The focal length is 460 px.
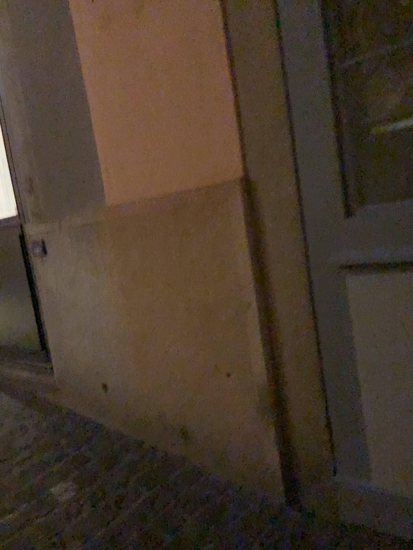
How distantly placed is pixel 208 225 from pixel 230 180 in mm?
173

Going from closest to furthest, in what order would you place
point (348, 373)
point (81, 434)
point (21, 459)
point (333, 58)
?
point (333, 58), point (348, 373), point (21, 459), point (81, 434)

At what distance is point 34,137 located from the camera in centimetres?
218

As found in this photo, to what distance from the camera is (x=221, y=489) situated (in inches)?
63.9

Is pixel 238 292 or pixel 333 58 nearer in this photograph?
pixel 333 58

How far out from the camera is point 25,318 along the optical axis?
2.68 m

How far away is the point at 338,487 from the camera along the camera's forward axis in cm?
145

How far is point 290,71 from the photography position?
4.22 feet

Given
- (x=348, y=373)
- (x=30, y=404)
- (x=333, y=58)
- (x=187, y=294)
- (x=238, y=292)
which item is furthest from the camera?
(x=30, y=404)

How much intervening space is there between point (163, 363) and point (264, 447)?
0.51 metres

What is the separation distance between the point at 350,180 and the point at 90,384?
1.58 m

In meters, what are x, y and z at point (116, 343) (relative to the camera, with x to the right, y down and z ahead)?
(-0.39, 0.33, 2.01)

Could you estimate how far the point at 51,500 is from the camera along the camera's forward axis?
1.64m

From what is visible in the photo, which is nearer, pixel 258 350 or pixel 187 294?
pixel 258 350

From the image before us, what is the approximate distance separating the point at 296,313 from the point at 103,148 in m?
1.02

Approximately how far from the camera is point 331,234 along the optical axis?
4.29ft

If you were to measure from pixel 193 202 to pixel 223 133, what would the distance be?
25 centimetres

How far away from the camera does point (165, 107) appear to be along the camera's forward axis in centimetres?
158

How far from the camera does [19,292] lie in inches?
103

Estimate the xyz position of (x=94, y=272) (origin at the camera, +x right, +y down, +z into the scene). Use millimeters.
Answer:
(-487, 17, 2010)

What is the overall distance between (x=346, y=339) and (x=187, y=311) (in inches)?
23.4

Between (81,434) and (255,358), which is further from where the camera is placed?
(81,434)

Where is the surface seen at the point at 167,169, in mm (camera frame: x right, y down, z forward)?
(-135, -355, 1634)
